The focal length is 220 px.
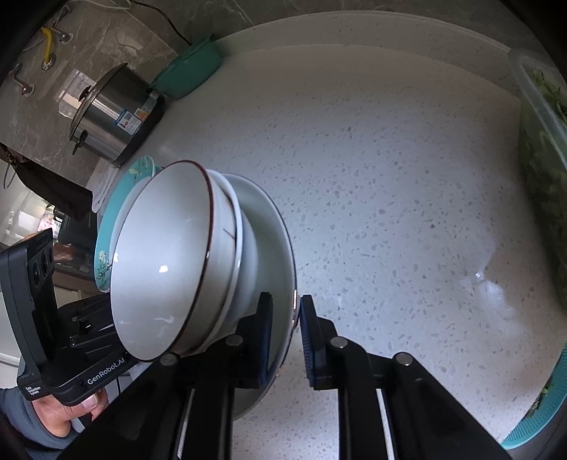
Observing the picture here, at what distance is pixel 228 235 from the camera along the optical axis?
9.6 cm

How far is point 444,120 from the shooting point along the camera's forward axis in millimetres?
127

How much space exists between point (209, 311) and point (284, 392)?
3.57 inches

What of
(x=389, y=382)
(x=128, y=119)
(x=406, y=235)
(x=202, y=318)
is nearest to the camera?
(x=389, y=382)

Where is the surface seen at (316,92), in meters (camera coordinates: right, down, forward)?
(0.038, -0.171, 0.199)

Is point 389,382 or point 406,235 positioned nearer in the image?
point 389,382

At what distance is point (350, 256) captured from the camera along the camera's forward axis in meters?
0.138

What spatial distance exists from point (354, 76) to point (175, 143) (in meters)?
0.296

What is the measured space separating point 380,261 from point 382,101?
154 millimetres

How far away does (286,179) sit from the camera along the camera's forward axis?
179 millimetres

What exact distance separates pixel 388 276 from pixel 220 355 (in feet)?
0.345

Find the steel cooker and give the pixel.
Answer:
[113,113]

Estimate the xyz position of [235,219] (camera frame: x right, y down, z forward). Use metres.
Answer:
(-0.024, -0.012, 0.105)

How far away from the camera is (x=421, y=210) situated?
123mm

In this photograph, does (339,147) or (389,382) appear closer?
(389,382)

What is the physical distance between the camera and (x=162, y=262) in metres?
0.140

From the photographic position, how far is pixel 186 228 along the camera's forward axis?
13.8cm

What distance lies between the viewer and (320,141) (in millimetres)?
176
